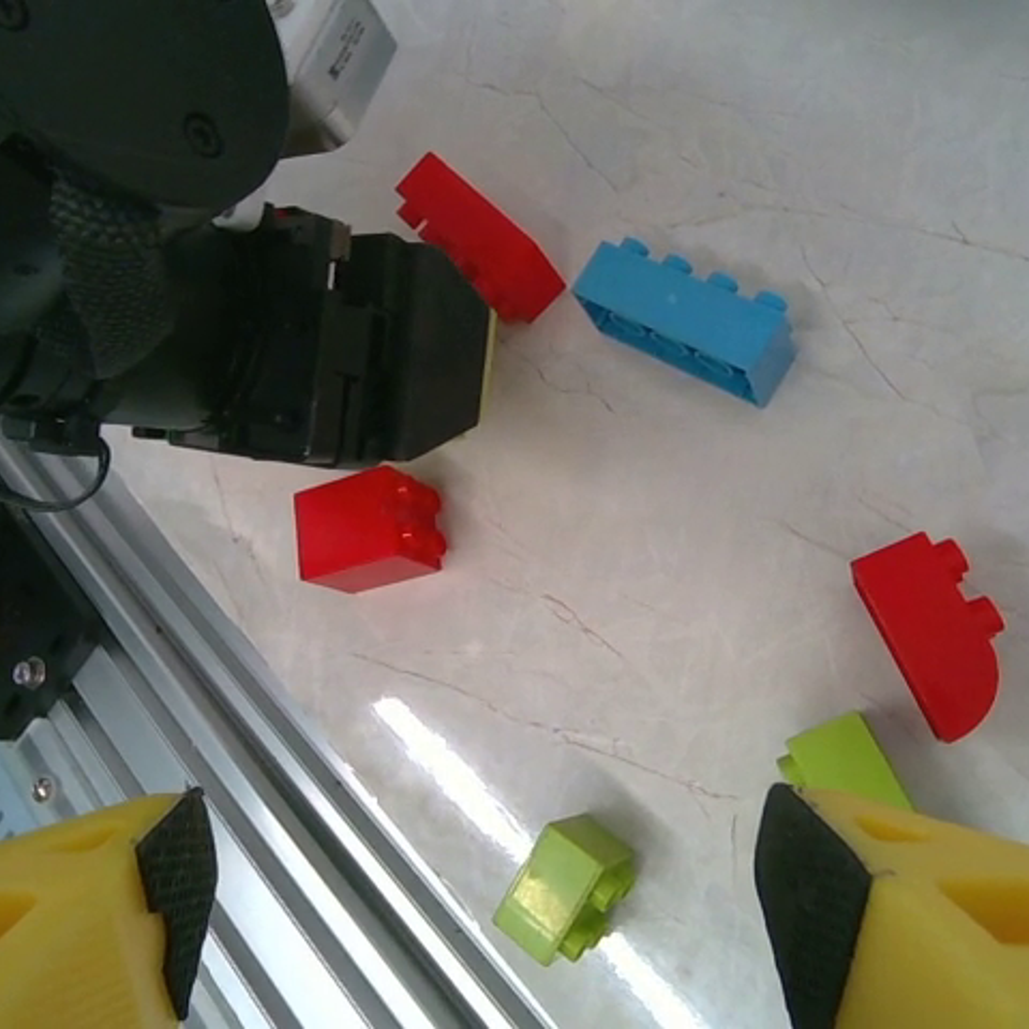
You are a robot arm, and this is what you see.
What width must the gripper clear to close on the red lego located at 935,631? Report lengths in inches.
1.0 inches

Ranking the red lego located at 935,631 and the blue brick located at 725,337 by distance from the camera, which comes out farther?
The blue brick

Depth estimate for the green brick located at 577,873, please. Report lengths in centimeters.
22.2 centimeters

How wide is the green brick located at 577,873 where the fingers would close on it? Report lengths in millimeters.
26 millimeters

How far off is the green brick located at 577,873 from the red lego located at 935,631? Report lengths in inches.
4.3 inches

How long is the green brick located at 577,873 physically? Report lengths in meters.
0.039 meters

